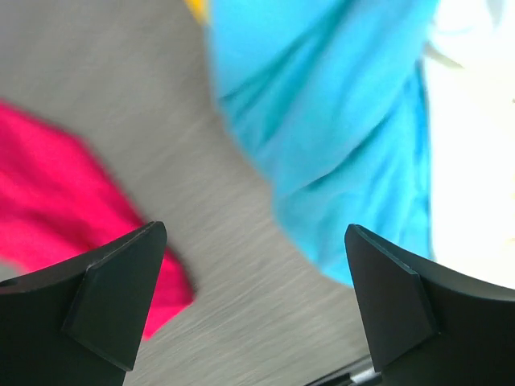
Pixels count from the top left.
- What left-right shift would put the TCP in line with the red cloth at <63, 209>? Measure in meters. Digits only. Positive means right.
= -0.194
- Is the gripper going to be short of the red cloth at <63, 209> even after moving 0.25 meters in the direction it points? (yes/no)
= no
